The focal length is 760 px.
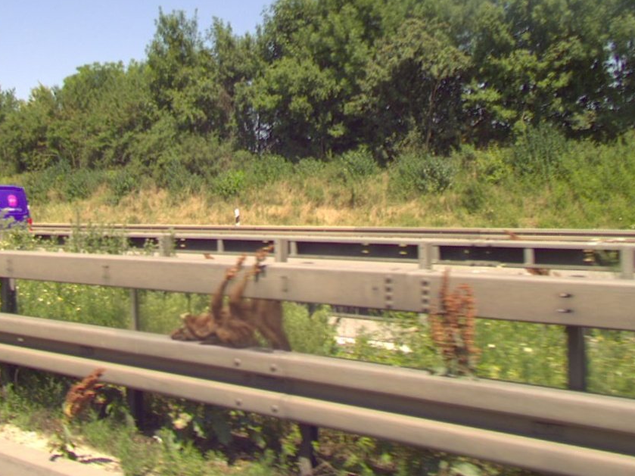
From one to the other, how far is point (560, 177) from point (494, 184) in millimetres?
2118

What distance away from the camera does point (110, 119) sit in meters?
41.4

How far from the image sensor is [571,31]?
95.2 ft

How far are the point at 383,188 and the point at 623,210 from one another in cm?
892

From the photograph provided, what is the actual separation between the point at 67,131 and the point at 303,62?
1602 centimetres

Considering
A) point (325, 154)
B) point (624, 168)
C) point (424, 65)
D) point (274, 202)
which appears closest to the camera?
point (624, 168)

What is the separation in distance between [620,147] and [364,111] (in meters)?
9.85

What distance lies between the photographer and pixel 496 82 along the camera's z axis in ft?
99.4

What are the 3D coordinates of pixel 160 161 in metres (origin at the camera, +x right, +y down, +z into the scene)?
(-7.86, -3.71, 37.16)

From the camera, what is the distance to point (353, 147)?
34737mm

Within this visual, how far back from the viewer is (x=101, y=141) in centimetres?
4070

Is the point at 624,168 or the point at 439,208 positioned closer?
the point at 624,168

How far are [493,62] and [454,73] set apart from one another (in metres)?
1.45

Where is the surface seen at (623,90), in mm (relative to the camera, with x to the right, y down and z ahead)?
(10711, -5180, 29136)

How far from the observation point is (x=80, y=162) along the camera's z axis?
139 feet

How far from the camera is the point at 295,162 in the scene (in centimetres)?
3552

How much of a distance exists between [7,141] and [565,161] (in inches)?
1306

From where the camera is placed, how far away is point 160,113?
39700 millimetres

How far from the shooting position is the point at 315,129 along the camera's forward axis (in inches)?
1365

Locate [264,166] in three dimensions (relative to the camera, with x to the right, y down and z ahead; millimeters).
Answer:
(-2421, -3103, 34023)

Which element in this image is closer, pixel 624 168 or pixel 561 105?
pixel 624 168

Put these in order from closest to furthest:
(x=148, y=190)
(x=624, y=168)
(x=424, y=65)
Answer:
(x=624, y=168) < (x=424, y=65) < (x=148, y=190)

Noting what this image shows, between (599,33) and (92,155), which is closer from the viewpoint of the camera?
(599,33)
